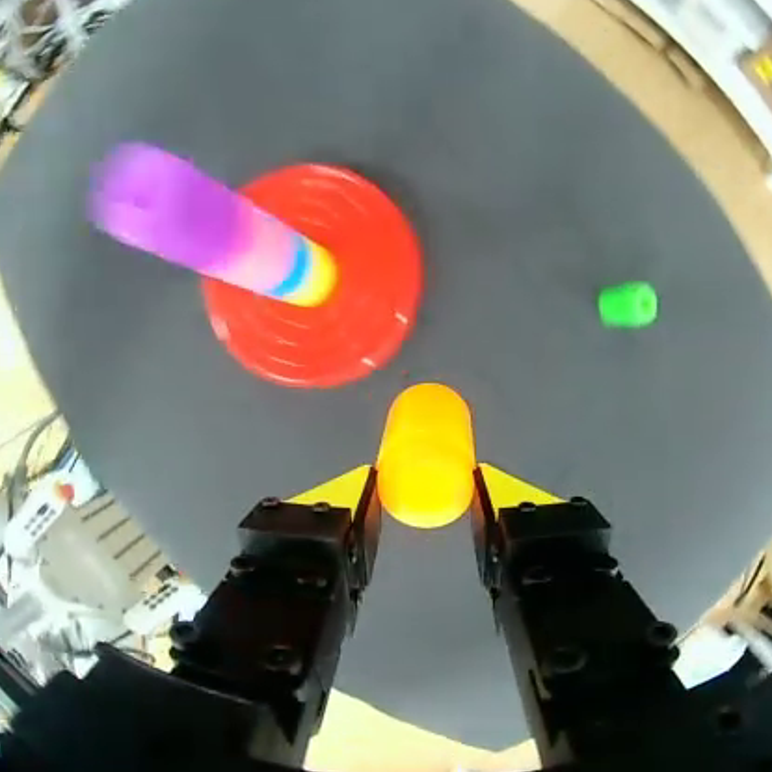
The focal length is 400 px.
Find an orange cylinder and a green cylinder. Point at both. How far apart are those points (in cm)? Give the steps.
Orange cylinder: pixel (425, 454), depth ~ 10.7 cm
Green cylinder: pixel (627, 302), depth ~ 27.2 cm
Offset across the image ~ 15.6 cm
Depth offset = 27.2 - 10.7 = 16.5 cm
Total distance = sqrt(offset across the image**2 + depth offset**2) = sqrt(15.6**2 + 16.5**2) = 22.7 cm
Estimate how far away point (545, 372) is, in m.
0.310
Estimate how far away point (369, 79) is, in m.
0.292
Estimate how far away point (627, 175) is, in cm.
30.6
